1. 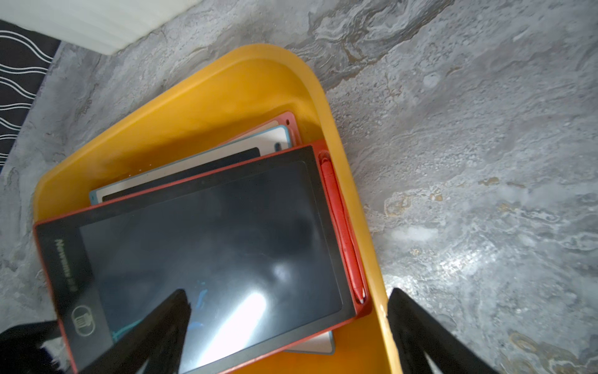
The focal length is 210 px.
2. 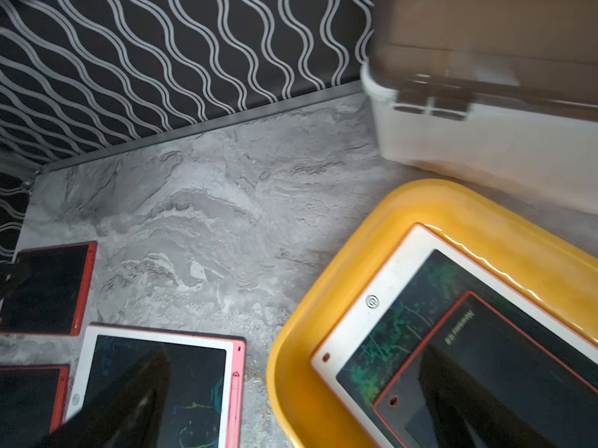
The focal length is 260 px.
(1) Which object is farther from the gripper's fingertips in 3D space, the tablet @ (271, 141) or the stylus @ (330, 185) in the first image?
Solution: The tablet.
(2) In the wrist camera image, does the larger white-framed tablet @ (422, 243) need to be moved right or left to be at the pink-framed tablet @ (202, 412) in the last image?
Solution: Left.
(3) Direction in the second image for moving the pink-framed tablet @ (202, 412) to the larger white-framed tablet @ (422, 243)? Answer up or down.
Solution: Up.
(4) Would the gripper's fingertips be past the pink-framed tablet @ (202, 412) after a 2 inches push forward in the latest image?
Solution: No.
